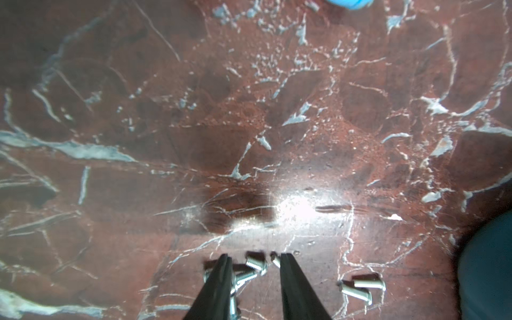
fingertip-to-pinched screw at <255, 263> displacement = Left: 0.1 cm; down: 2.3 cm; forward: 1.4 cm
